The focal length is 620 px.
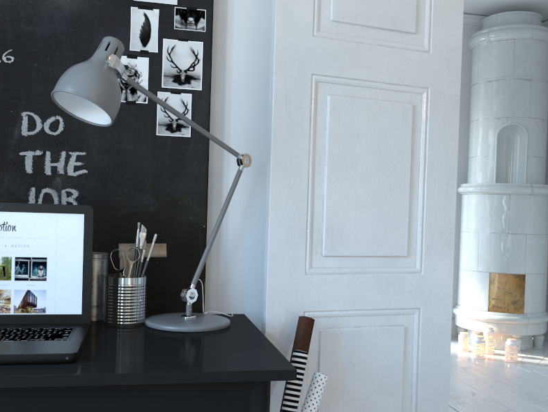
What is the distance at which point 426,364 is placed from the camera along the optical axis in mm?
2026

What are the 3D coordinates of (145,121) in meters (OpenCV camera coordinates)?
(-0.39, -0.25, 1.87)

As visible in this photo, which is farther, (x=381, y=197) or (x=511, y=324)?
(x=511, y=324)

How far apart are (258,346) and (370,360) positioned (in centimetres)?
66

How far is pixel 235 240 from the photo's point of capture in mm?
1983

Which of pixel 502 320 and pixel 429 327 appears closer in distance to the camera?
pixel 429 327

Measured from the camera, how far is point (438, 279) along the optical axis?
204cm

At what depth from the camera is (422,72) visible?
201cm

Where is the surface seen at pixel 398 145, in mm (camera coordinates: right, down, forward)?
(399, -193, 1982)

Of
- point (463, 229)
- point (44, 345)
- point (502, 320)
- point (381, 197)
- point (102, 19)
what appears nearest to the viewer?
point (44, 345)

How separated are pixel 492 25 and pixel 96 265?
443 centimetres

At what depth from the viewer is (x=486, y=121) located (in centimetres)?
507

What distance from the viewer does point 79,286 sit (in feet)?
4.97

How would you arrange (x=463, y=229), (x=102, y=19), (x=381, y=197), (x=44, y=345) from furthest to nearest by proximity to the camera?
(x=463, y=229) > (x=381, y=197) > (x=102, y=19) > (x=44, y=345)

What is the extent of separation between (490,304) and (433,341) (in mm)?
3166

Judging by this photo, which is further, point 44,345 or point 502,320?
point 502,320

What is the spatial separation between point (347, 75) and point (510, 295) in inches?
141

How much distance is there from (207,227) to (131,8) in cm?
70

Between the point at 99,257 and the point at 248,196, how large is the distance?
53 cm

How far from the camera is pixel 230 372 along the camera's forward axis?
1.20 meters

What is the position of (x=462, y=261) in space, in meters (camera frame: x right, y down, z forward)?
(1.59, 0.46, 5.19)

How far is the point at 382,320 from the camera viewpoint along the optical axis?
1.98 m

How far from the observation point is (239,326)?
1655 mm
